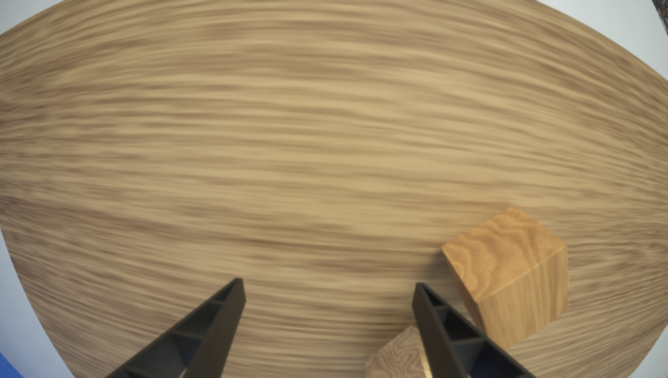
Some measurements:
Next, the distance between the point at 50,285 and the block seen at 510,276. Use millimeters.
234mm
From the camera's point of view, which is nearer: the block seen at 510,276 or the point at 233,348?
the block seen at 510,276
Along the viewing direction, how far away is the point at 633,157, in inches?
3.4in
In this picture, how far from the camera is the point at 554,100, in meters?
0.082m
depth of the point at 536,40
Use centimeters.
7.5cm
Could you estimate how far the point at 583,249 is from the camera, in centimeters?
10.2cm
